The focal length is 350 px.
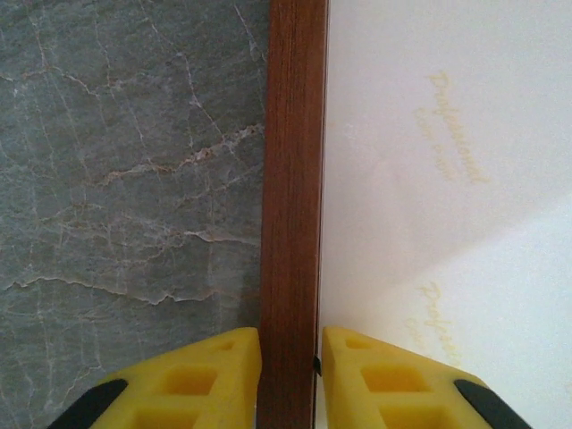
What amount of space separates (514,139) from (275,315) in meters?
0.081

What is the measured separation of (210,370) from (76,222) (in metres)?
0.079

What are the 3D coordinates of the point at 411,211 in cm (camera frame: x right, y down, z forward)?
(3.5, 0.0, 10.0)

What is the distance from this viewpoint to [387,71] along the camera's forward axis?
10.0cm

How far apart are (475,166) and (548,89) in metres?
0.027

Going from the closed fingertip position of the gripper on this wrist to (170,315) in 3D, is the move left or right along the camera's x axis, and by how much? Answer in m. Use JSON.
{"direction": "left", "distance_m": 0.039}

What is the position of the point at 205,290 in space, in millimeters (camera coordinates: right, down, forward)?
(-27, 25, 111)

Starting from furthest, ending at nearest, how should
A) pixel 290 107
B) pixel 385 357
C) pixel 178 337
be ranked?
pixel 178 337 → pixel 290 107 → pixel 385 357

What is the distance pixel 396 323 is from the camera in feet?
0.333

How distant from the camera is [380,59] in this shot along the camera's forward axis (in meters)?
0.100

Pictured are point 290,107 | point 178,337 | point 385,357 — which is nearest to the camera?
point 385,357

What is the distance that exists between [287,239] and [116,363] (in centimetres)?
7.6

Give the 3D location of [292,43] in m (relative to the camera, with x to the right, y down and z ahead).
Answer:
(0.001, -0.045, 0.092)

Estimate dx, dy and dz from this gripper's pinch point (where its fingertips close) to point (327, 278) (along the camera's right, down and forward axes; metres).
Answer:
(0.011, -0.015, 0.011)

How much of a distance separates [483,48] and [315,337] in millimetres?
93

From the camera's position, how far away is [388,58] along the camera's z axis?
10.0cm

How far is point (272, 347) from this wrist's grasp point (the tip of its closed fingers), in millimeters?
6

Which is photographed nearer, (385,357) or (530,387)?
(385,357)

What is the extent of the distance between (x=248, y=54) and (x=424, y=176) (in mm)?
65

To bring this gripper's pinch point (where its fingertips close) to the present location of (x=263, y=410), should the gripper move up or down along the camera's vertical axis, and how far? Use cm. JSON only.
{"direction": "down", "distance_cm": 2.0}

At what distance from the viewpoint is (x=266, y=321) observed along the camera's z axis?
0.095m

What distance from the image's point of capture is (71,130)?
0.384 ft

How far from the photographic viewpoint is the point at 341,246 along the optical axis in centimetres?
10.3

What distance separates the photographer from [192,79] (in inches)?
4.35

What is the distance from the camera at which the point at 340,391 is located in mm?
66

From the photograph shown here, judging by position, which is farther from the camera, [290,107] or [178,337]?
[178,337]
